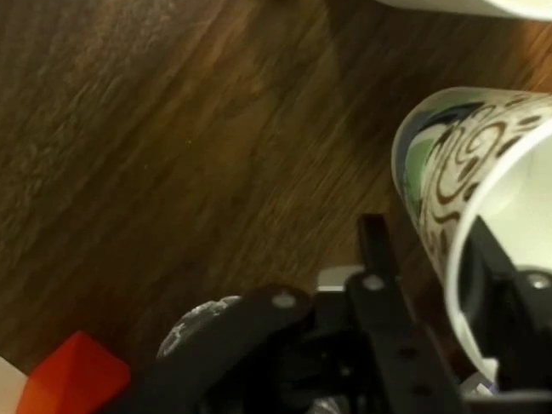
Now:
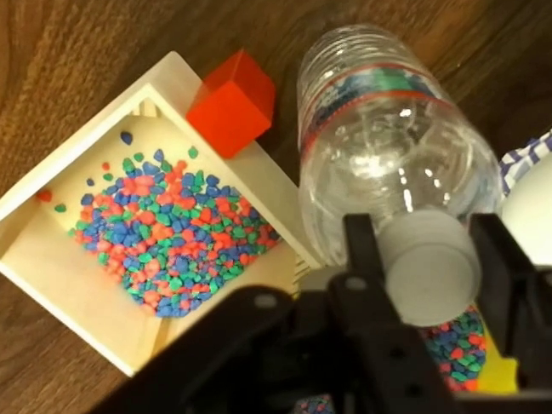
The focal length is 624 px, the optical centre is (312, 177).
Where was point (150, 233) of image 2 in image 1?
out of view
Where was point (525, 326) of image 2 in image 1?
on the gripper
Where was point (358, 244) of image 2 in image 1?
on the gripper
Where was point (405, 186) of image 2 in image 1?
out of view
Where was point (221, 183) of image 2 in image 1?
out of view
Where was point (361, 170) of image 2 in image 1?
out of view
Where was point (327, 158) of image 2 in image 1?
out of view
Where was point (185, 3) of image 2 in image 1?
out of view
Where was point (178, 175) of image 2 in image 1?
out of view
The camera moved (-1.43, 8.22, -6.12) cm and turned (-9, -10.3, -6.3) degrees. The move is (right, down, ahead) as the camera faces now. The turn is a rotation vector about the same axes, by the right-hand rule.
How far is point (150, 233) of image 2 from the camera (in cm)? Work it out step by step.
Match in image 1: out of view, so can't triangulate
Depth ≈ 38.0 cm
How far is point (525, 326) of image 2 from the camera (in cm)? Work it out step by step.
Match in image 1: it moves with the camera, so can't triangulate
Depth ≈ 12.8 cm
